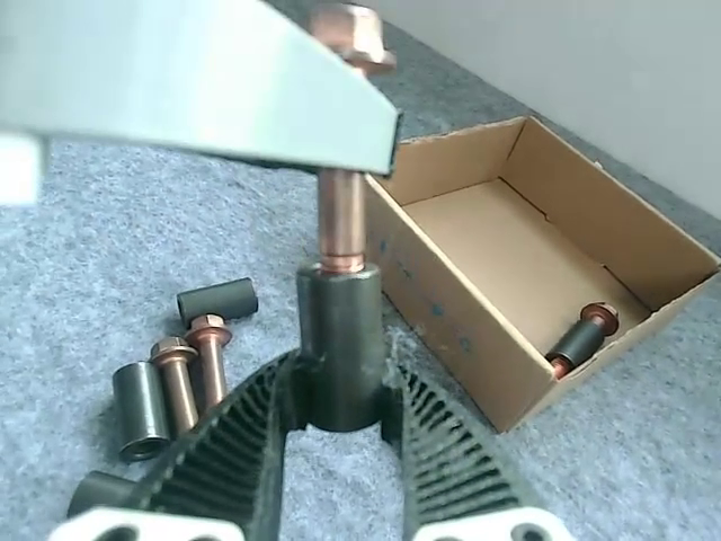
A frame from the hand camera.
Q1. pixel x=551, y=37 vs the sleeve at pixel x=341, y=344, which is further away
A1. pixel x=551, y=37

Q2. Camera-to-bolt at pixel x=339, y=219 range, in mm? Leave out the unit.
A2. 98

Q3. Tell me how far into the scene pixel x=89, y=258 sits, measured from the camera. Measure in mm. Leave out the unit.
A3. 254

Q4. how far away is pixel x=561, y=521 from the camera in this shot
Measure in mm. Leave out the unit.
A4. 211

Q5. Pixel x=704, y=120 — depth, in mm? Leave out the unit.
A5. 387

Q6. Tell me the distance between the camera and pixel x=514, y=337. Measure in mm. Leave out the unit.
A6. 207

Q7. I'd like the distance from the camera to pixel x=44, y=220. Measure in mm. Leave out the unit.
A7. 265

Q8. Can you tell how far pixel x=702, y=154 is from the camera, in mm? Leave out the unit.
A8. 398

